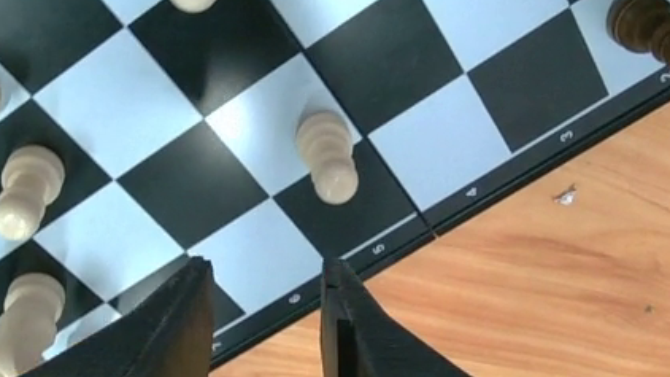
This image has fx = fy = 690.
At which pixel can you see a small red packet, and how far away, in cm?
no small red packet visible
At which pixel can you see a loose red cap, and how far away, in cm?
not in frame
